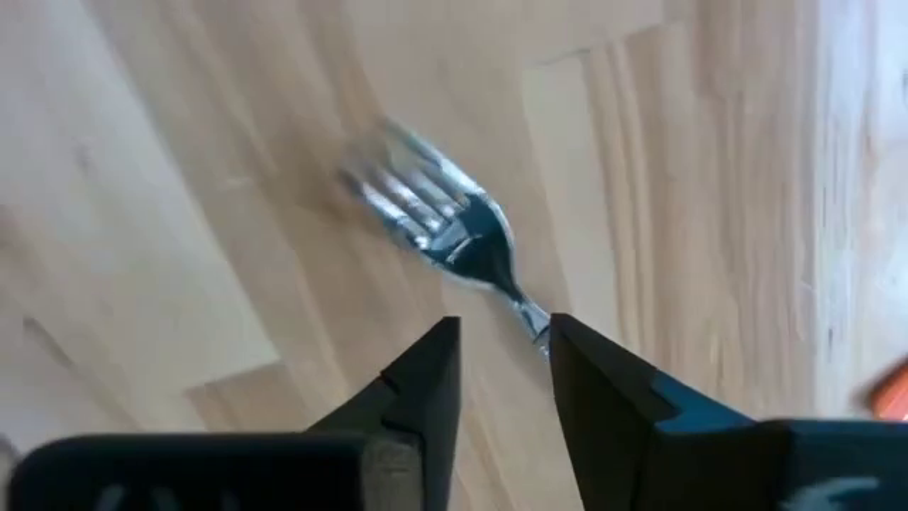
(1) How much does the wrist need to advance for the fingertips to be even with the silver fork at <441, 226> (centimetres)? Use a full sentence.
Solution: The forward distance from the fingertips along the gripper's pointing direction to the silver fork at <441, 226> is 2.6cm.
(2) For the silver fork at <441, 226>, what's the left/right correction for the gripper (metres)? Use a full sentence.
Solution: Seen from the wrist camera, the silver fork at <441, 226> is offset from the fingertips by 0.016m left.
